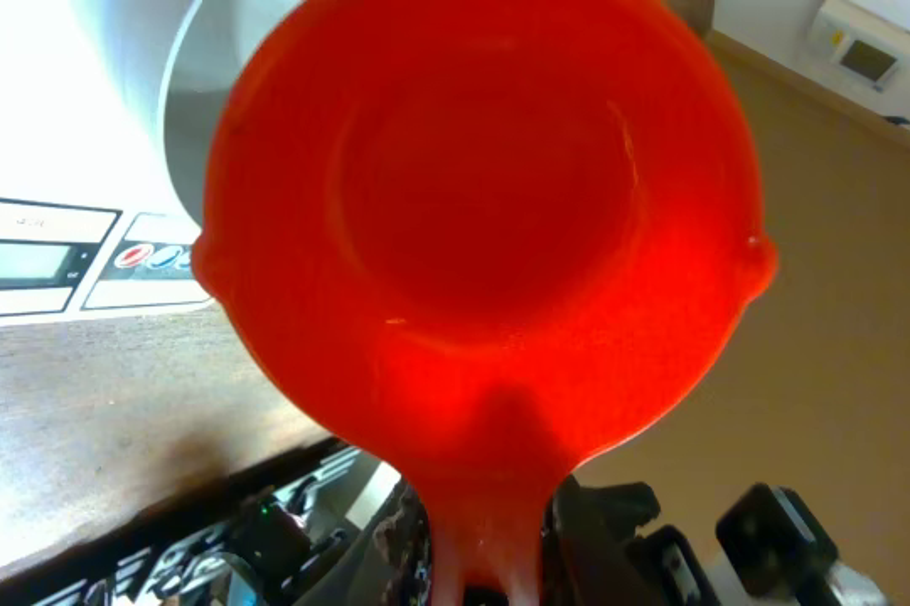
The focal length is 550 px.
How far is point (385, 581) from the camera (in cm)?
6.1
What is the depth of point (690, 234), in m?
0.102
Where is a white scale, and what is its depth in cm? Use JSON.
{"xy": [125, 85], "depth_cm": 14.3}
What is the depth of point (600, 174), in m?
0.111
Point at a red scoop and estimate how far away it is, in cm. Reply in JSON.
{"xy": [486, 258], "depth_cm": 11.7}
